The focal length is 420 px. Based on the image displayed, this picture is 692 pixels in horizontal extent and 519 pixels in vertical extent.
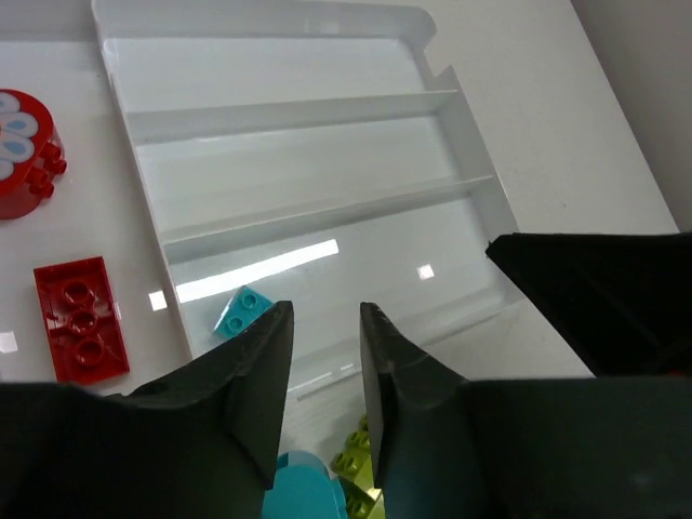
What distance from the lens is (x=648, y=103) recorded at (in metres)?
0.525

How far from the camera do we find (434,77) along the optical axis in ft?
1.233

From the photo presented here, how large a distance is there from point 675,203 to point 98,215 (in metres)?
0.622

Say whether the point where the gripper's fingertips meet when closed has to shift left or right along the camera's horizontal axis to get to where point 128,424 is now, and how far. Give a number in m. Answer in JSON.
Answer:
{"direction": "left", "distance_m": 0.016}

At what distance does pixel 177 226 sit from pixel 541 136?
37.3cm

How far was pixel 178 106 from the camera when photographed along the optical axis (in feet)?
0.935

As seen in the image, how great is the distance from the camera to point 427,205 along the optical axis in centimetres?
34.9

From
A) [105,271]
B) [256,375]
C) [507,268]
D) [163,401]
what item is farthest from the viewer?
[105,271]

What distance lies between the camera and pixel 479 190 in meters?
0.363

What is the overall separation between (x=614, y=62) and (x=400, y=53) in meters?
0.341

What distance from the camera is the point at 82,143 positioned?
255mm

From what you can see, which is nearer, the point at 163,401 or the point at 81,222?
the point at 163,401

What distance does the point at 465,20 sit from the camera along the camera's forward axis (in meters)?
0.440

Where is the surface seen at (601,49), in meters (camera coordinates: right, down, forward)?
(0.329, -0.280, 0.542)

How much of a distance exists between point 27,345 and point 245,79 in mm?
223

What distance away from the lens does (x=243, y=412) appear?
2.95 inches

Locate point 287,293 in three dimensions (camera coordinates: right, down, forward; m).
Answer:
(-0.041, 0.019, 0.283)

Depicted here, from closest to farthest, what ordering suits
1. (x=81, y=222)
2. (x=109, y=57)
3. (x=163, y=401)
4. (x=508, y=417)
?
(x=508, y=417)
(x=163, y=401)
(x=81, y=222)
(x=109, y=57)

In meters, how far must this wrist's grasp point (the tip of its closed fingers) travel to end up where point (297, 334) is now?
0.136

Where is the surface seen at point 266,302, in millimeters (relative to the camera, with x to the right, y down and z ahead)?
(-49, 22, 254)

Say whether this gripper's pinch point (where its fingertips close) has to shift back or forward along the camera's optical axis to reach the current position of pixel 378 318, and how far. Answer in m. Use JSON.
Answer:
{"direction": "back", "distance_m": 0.025}

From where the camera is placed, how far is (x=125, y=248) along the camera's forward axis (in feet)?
0.821

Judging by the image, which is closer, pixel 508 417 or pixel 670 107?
pixel 508 417

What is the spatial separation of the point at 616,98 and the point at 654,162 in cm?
9.4

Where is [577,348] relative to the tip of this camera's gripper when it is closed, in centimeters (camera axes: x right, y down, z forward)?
(10.0, 1.8, 2.2)

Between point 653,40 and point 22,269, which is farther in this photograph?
point 653,40

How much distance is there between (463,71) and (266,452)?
0.419m
